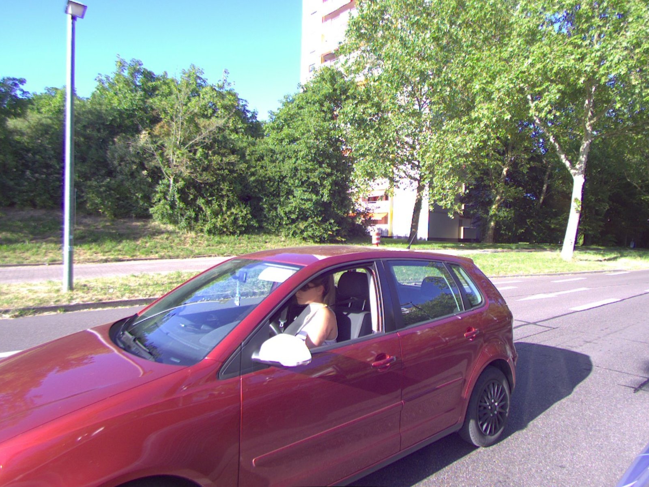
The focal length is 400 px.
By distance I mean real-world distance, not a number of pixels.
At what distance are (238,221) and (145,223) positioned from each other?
4247 millimetres

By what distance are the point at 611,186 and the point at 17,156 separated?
164 feet

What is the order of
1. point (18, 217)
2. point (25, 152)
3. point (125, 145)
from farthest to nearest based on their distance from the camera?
point (125, 145) → point (25, 152) → point (18, 217)

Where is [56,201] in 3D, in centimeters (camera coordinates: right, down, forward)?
(-1219, -184, 1889)

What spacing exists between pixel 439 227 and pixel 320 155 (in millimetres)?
26547

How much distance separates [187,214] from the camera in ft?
64.3

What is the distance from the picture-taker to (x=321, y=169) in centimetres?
2248

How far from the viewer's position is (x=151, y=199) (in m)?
19.9

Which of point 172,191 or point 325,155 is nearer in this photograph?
point 172,191

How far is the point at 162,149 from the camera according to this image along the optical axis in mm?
20951

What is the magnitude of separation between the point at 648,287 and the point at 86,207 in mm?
22678

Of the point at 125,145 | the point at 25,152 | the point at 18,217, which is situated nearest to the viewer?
the point at 18,217

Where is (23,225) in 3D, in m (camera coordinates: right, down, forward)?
(-12.18, -0.70, 16.86)

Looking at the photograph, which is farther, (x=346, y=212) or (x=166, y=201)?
(x=346, y=212)

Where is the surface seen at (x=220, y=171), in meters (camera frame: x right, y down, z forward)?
(-5.32, -3.52, 20.73)

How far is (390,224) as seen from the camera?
47.9 meters

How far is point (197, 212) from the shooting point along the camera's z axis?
20454mm

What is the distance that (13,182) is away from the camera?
1787 centimetres

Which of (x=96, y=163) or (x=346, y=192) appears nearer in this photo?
(x=96, y=163)

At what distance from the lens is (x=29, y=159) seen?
18.3 m

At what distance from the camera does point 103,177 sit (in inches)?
769

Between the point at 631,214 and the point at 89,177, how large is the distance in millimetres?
54121

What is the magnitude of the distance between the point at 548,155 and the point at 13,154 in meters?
38.3
